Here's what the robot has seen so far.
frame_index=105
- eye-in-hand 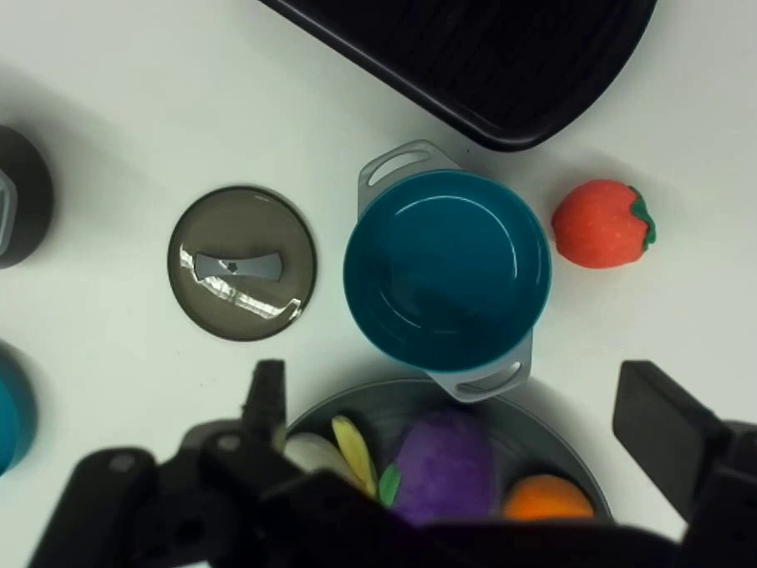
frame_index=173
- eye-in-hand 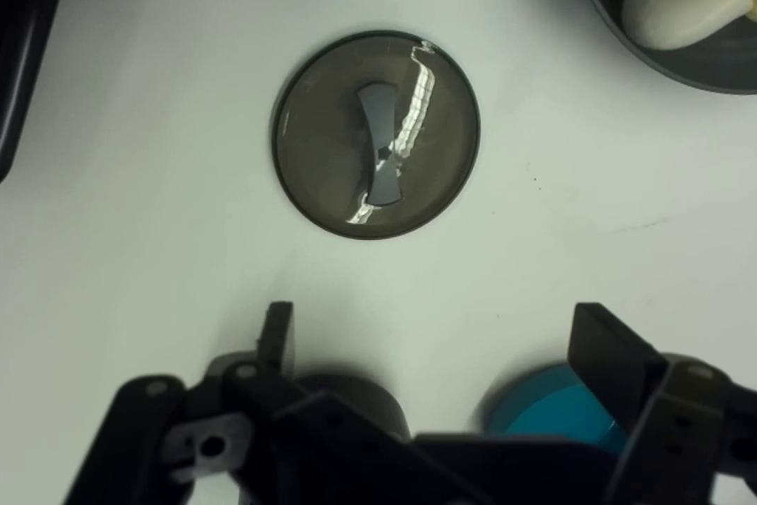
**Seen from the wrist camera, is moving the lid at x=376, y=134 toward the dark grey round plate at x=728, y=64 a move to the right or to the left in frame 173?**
Right

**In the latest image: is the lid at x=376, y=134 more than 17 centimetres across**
Nope

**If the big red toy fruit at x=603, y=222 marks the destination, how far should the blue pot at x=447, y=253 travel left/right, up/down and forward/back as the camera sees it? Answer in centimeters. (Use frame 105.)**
7.9 centimetres to the right, 1.4 centimetres up, 5.2 centimetres back

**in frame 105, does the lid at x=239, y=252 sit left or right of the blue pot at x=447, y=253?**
Left

